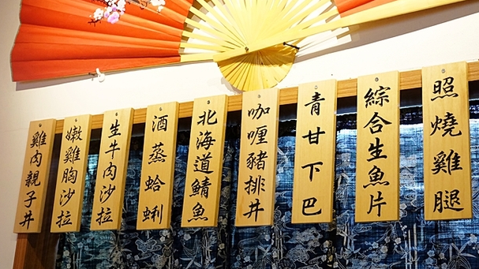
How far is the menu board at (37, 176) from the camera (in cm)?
174.0
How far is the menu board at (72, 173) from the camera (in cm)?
168.1
